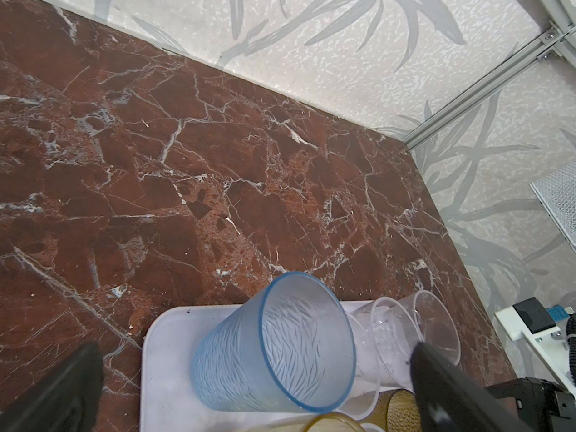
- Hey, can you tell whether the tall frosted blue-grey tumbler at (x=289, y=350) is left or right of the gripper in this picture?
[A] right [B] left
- [A] right
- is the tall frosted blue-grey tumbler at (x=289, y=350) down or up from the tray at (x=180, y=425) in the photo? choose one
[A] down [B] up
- [B] up
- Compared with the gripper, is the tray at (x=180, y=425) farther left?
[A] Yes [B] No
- [A] Yes
